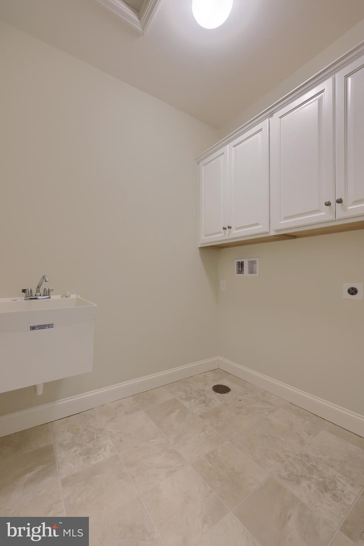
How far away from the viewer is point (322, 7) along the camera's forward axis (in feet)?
4.92

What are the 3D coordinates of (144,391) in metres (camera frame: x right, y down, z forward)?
(-0.34, 1.07, 2.14)

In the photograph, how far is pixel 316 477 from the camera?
4.08 feet

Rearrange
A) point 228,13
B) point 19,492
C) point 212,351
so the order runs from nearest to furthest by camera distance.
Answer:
point 19,492 < point 228,13 < point 212,351

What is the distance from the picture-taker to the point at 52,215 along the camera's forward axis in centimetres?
173

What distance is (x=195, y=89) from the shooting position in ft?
7.10

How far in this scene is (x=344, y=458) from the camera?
137 centimetres

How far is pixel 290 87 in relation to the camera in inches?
79.0

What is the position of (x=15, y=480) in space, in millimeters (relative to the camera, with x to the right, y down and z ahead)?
(-867, 1077, 1226)

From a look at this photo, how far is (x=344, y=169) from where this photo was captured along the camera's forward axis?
1378mm

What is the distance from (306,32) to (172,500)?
297 cm

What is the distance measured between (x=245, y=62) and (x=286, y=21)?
36 centimetres

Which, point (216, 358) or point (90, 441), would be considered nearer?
point (90, 441)

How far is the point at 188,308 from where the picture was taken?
2.46 m

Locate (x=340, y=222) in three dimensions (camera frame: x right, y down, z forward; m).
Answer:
(0.96, -0.30, 1.42)

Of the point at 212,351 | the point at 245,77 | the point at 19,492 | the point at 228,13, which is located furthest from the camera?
the point at 212,351

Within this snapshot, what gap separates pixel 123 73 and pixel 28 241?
161cm

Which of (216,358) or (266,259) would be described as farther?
(216,358)

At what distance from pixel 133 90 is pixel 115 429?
276 cm

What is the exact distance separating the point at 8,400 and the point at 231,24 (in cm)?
295

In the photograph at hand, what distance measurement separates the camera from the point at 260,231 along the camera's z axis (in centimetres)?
185

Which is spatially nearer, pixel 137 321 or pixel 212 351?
pixel 137 321

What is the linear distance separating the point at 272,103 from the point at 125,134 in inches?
53.7
